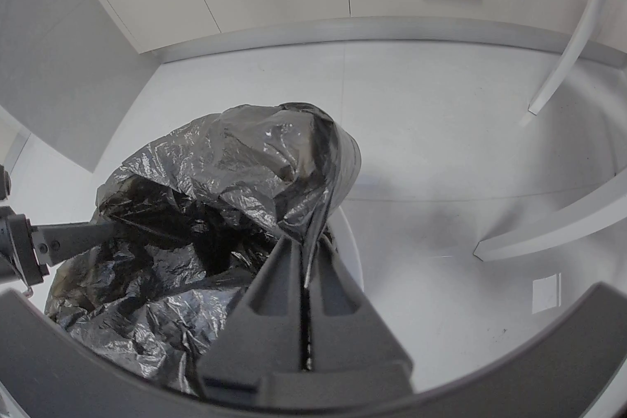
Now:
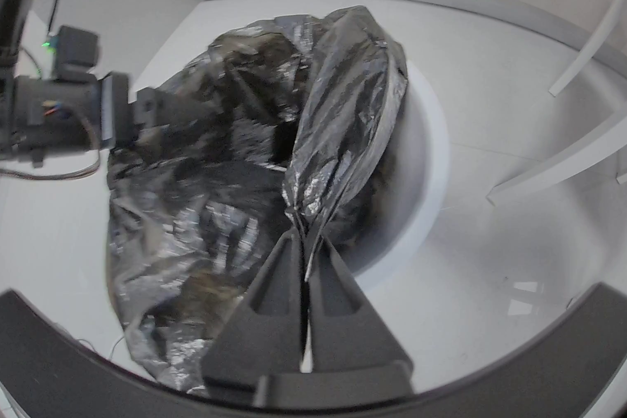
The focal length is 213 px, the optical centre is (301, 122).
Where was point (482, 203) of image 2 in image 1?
[469, 260]
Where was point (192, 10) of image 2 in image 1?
[152, 75]
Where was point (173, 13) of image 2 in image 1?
[133, 81]
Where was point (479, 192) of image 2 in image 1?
[464, 250]
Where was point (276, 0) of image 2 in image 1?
[232, 59]
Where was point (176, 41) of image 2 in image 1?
[138, 112]
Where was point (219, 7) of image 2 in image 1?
[177, 71]
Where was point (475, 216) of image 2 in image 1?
[462, 277]
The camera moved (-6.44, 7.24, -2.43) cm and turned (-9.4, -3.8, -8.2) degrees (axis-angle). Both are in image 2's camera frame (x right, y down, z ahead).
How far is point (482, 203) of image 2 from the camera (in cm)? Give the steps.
Match in image 1: (469, 260)
Lens distortion: too large to triangulate
Depth ≈ 28.1 cm
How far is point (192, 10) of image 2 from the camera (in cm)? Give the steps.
Match in image 1: (152, 75)
Lens distortion: too large to triangulate
Depth ≈ 78.3 cm
